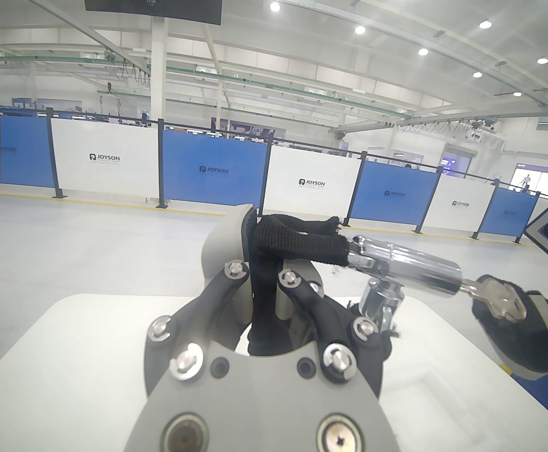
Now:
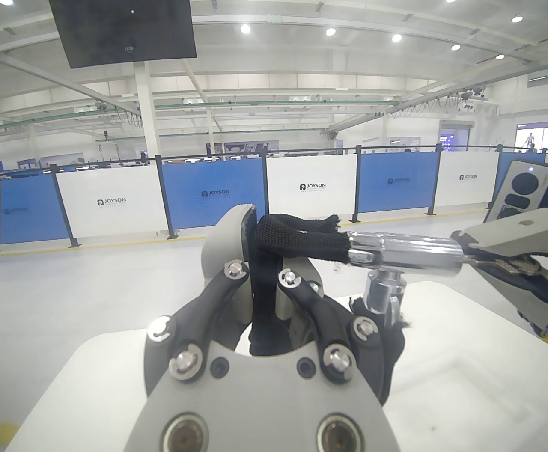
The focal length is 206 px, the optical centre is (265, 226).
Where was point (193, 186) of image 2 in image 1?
[192, 159]
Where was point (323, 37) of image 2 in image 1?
[352, 34]
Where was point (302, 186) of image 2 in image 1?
[301, 181]
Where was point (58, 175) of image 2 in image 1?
[53, 120]
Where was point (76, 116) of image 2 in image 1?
[82, 62]
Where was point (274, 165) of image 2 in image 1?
[277, 153]
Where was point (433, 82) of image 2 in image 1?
[448, 104]
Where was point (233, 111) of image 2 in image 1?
[245, 90]
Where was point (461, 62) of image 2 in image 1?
[479, 91]
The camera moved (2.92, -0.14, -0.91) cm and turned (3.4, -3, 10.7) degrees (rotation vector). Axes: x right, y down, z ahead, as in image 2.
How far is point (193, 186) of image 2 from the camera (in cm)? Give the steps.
Match in image 1: (192, 159)
Lens distortion: small
Corrected for the turn = (192, 159) rotated by (-3.4, 3, -10.7) degrees = (195, 186)
Disparity in x = 195 - 193 = 2 px, too small to triangulate
Estimated depth ~ 286.1 cm
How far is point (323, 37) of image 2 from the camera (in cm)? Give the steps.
Match in image 1: (352, 34)
Lens distortion: too large to triangulate
Estimated depth ~ 387.4 cm
